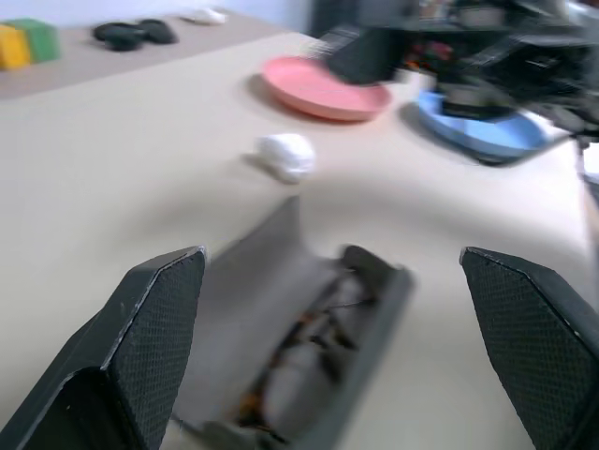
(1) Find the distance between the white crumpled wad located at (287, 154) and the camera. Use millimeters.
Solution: 345 millimeters
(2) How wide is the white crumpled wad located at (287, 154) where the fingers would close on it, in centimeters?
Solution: 5.7 centimeters
